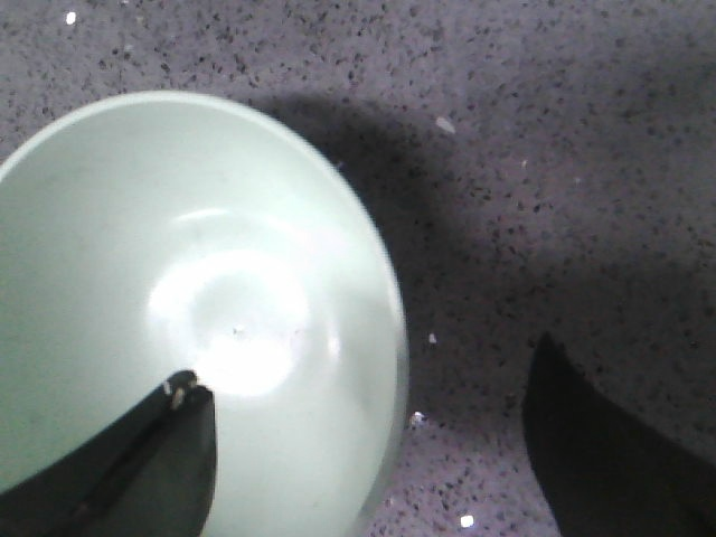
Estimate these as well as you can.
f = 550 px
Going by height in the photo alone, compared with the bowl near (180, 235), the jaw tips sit lower.
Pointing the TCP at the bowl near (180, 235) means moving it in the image up.
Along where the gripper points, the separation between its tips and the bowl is 8.3 centimeters.
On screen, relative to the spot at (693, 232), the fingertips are lower.
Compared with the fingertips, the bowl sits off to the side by 6.4 centimeters left.
